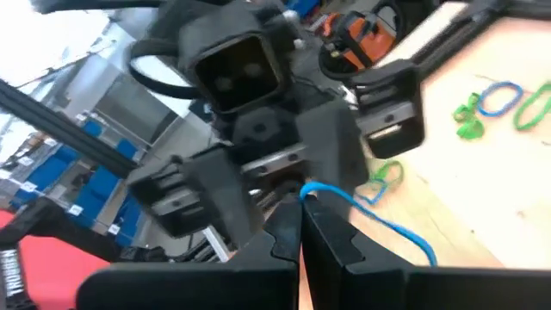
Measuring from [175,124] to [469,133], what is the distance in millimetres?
4593

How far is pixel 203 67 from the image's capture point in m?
0.146

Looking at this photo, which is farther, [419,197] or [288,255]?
[419,197]

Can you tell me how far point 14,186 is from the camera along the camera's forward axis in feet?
9.178

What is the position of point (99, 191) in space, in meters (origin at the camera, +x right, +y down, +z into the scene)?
(-2.185, 0.430, 3.426)

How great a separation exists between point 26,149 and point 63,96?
4.066 feet

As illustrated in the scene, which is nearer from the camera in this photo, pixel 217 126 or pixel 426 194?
pixel 217 126

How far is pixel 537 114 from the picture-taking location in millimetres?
360

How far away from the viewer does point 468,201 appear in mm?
359

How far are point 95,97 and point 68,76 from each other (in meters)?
0.446

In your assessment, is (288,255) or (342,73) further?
(342,73)

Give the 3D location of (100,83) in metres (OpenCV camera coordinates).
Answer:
(-2.700, -1.134, 4.249)

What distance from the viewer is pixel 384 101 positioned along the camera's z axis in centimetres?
16.3

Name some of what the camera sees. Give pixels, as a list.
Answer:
- blue rubber band [370,216]

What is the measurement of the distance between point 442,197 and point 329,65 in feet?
6.145

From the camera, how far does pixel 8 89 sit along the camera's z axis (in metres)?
0.476

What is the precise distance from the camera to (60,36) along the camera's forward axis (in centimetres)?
375.5

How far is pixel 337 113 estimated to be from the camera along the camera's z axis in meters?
0.140
